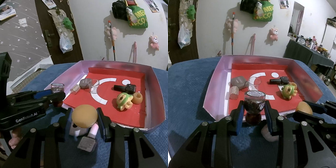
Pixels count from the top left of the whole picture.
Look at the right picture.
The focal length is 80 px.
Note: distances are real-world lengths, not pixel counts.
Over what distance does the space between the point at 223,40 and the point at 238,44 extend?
0.300 meters

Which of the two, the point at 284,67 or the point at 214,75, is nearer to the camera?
the point at 214,75

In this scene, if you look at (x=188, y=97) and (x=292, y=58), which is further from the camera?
(x=292, y=58)

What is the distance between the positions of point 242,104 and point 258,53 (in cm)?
153.4

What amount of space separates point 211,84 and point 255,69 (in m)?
0.206

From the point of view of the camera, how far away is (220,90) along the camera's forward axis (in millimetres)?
235

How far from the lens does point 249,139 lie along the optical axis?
145 millimetres

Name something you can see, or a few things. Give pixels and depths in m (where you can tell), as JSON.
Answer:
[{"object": "black bottle", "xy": [279, 80], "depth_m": 0.282}, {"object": "pink tray", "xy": [216, 87], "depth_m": 0.201}, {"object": "studded tube", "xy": [234, 92], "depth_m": 0.205}, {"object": "clear cup", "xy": [254, 82]}, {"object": "green toy", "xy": [288, 91], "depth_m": 0.226}, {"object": "grey case", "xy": [239, 82], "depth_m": 0.247}]

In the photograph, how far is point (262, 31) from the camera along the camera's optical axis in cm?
119.4

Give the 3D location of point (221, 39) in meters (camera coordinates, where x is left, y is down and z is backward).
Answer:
(0.533, -0.770, -1.171)

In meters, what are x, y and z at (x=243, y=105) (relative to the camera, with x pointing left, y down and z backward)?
(0.012, 0.030, -0.111)

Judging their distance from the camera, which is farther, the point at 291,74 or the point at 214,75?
the point at 291,74

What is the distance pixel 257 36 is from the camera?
4.114 feet

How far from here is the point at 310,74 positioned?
0.395 m

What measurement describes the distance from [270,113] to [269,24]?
1.531m

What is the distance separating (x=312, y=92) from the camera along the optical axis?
226mm

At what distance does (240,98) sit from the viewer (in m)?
0.224

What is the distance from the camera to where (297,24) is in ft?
3.827
